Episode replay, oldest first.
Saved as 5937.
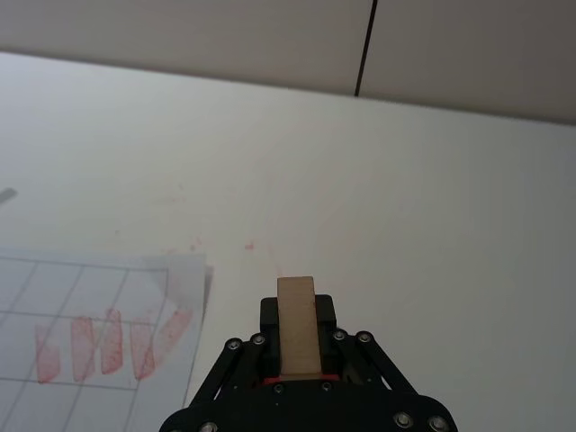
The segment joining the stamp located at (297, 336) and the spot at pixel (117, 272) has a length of 16.7cm.
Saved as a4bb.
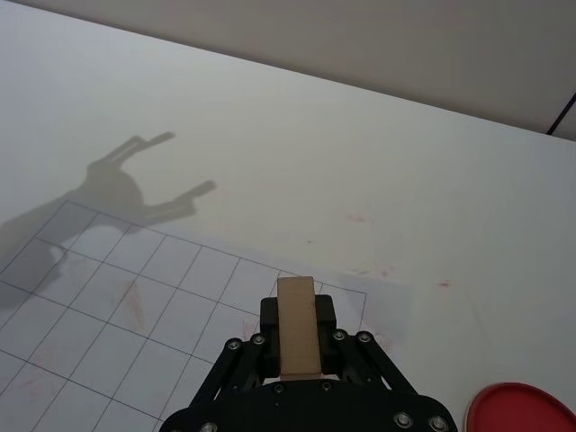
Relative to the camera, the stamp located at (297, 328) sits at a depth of 14.9cm.
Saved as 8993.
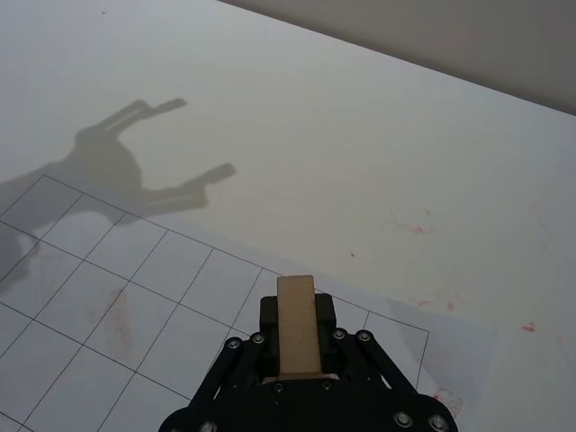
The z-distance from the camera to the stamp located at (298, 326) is 15.0cm.
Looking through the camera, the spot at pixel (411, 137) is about 27.4cm away.
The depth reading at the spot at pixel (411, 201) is 24.3cm.
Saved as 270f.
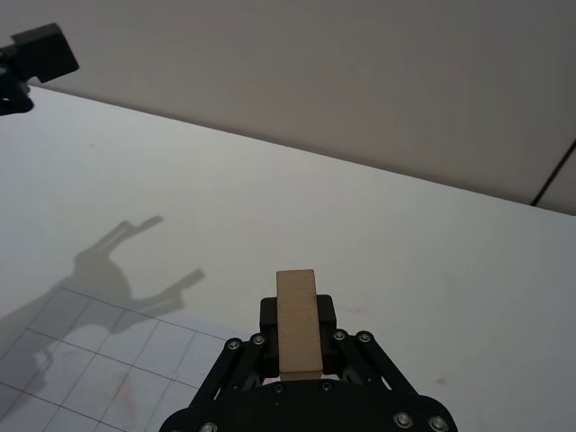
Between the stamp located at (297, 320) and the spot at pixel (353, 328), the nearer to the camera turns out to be the stamp located at (297, 320).
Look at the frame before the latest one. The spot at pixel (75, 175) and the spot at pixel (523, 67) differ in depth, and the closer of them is the spot at pixel (75, 175).
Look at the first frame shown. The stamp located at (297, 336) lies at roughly 14.8cm from the camera.
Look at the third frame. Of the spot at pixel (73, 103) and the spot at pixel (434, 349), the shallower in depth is the spot at pixel (434, 349).
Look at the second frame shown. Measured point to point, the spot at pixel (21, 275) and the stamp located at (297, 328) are 24.2cm apart.
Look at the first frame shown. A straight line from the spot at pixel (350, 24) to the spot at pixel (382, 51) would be 4.2cm long.
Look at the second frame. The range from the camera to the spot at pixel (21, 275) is 27.1cm.
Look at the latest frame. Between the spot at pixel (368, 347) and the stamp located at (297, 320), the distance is 3.1cm.
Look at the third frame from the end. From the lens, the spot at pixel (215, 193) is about 31.5cm away.
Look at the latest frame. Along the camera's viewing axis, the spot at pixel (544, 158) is 32.5cm out.
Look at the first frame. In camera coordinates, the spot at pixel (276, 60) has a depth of 37.7cm.
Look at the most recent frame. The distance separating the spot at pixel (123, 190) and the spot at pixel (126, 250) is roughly 8.4cm.
